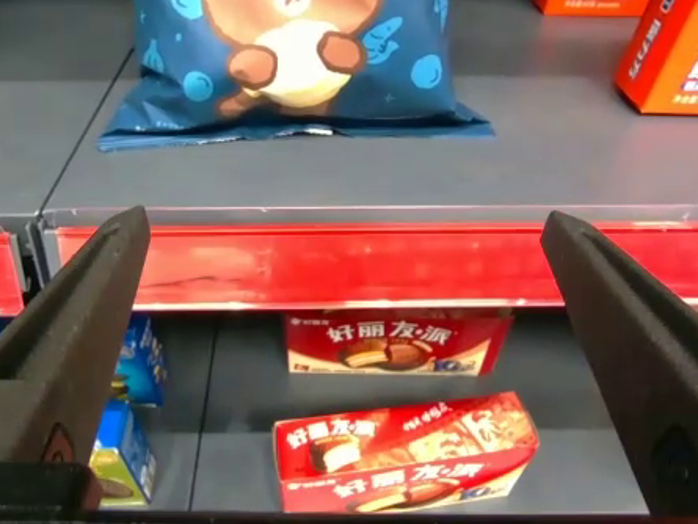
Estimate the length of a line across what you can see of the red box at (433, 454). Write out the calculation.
Real size: about 24.9 cm
Edges: (277, 474), (538, 441)
Apparent size = sqrt((538 - 277)^2 + (474 - 441)^2) = 263 px
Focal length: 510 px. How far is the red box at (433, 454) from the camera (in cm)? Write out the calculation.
Distance from the camera = focal length * real size / apparent size = 510 * 24.9 / 263 = 48.3 cm
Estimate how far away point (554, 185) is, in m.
0.255
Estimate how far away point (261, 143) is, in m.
0.284
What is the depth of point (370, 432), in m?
0.484
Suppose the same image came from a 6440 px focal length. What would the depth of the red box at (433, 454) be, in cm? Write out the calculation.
Distance from the camera = focal length * real size / apparent size = 6440 * 24.9 / 263 = 609.7 cm
